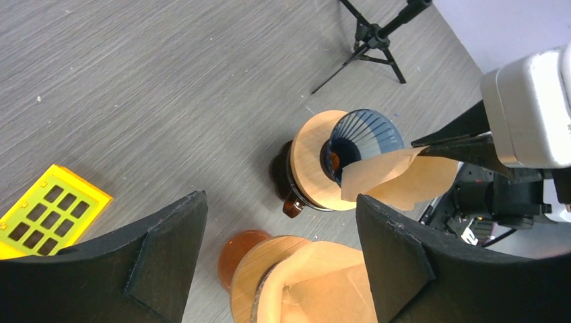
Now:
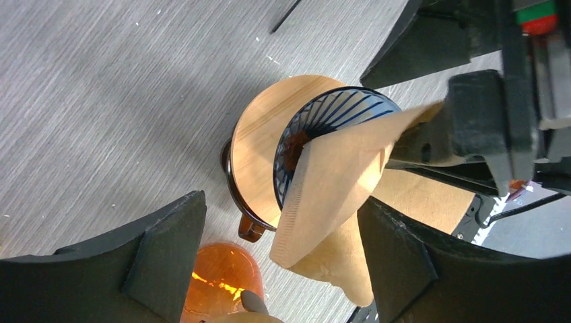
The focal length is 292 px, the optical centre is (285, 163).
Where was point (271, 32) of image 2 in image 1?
[311, 93]
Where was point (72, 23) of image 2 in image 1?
[196, 69]
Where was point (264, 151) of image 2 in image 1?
[312, 149]
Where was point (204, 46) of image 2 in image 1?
[269, 94]
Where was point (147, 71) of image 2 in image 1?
[233, 103]
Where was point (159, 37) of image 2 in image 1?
[244, 84]
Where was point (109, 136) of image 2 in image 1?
[201, 138]
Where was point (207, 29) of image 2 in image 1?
[272, 85]
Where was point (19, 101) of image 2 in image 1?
[154, 107]
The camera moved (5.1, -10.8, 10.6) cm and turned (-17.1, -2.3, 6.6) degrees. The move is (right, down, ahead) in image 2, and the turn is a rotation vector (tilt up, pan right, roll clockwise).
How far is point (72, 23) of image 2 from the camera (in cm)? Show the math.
In image 1: (196, 69)
Lens distortion: small
Corrected for the turn = (196, 69) rotated by (17.1, 2.3, -6.6) degrees = (179, -26)
Disparity in x = 179 − 72 = 107 px
Pixels from centre = 179 − 285 = -106 px
Depth = (focal length × move right − pixels from centre × move ahead) ÷ disparity = (292 × 5.1 − (-106) × 10.6) ÷ 107 = (1489.2 − (-1123.6)) ÷ 107 = 2612.8 ÷ 107 = 24.4 cm
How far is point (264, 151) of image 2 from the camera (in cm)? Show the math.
In image 1: (312, 149)
Lens distortion: small
Corrected for the turn = (312, 149) rotated by (17.1, 2.3, -6.6) degrees = (319, 53)
Disparity in y = 53 − 151 = -98 px
Pixels from centre = 53 − 163 = -110 px
Depth = (focal length × move down − pixels from centre × move ahead) ÷ disparity = (292 × (-10.8) − (-110) × 10.6) ÷ (-98) = (-3153.6 − (-1166)) ÷ (-98) = -1987.6 ÷ (-98) = 20.3 cm
